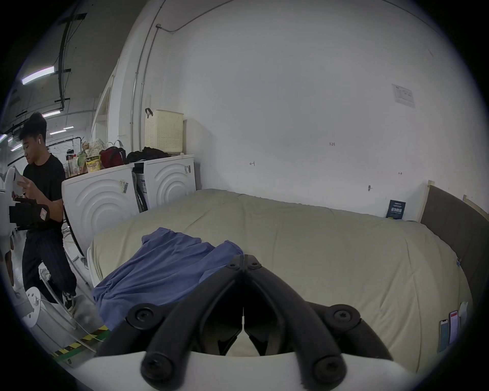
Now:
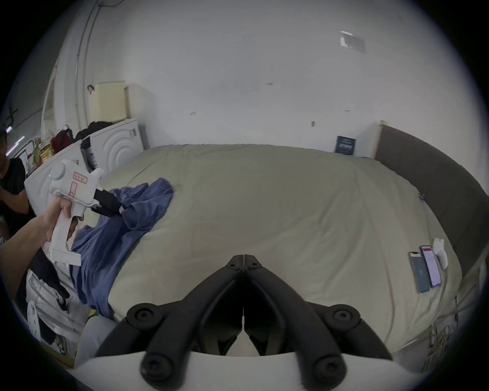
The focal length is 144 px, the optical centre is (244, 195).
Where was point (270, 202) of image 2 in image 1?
[341, 286]
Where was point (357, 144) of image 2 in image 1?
[406, 208]
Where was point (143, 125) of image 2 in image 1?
[198, 163]
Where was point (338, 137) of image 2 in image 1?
[391, 201]
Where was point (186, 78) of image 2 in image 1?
[248, 126]
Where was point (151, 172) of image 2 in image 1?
[209, 225]
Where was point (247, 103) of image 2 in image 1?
[309, 162]
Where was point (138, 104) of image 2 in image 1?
[195, 141]
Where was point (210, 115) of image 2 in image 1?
[270, 168]
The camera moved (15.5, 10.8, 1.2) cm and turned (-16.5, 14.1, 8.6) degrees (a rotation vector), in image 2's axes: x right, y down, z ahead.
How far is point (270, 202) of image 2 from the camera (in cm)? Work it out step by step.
Same point in image 1: (341, 286)
Lens distortion: too large to triangulate
Depth by eye ≈ 44.1 cm
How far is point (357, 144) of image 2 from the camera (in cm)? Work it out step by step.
Same point in image 1: (406, 208)
Lens distortion: too large to triangulate
Depth by eye ≈ 91.5 cm
